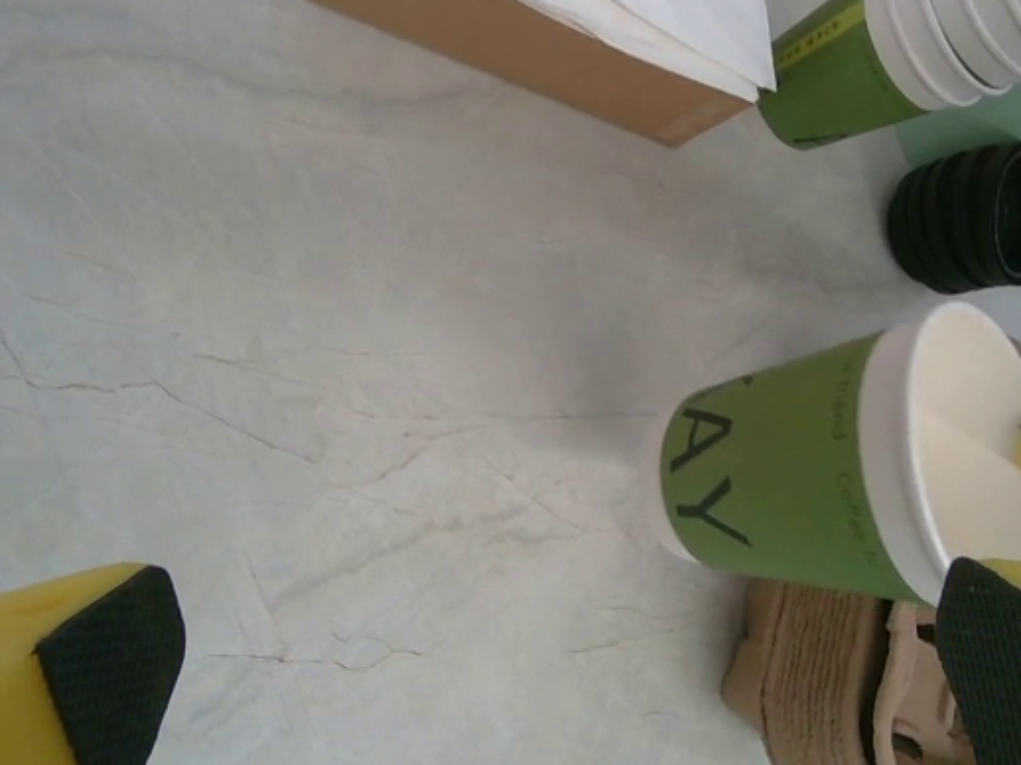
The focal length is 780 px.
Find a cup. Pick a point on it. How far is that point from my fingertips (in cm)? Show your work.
Where the fingertips would meet: pixel (559, 603), depth: about 9.3 cm
Cup: pixel (850, 466), depth: about 20.3 cm
Ahead = object depth - fingertip depth = 20.3 - 9.3 = 11.0 cm
Right of the fingertips: about 7.8 cm
Down from the fingertips: about 0.6 cm
Distance = sqrt(ahead^2 + right^2 + down^2) = sqrt(11.0^2 + 7.8^2 + 0.6^2) = 13.5 cm
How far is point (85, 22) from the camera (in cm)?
26.7
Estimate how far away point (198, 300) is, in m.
0.27
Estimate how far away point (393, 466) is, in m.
0.30
